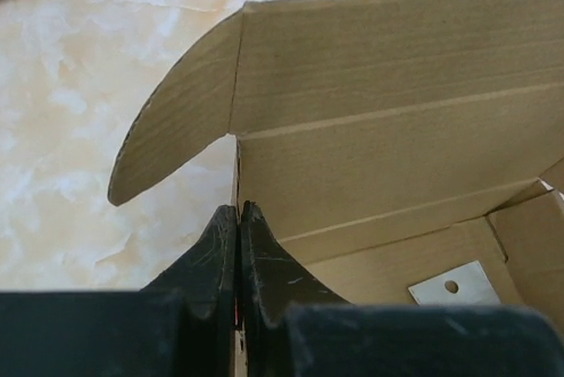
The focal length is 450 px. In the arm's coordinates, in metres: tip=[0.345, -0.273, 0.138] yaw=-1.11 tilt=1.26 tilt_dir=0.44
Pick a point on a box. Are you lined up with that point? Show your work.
Box: pixel (399, 121)
Where the gripper would land, going straight down: (229, 269)
Offset right in the picture ≈ 0.052 m
Offset up in the picture ≈ 0.030 m
Picture right, in the arm's axes = (cos(yaw), sin(yaw)) = (cos(-1.11), sin(-1.11)) = (0.445, -0.896)
Picture up, in the arm's axes = (-sin(yaw), cos(yaw)) = (0.896, 0.445)
Move = offset right × picture right + offset up × picture up = 0.052 × (0.445, -0.896) + 0.030 × (0.896, 0.445) = (0.050, -0.033) m
Goal = tip + move = (0.345, -0.273) + (0.050, -0.033) = (0.395, -0.306) m
Length of the move = √(0.050² + (-0.033)²) = 0.060 m
Lined up (within 0.02 m)? 0.060 ≥ 0.02, so no
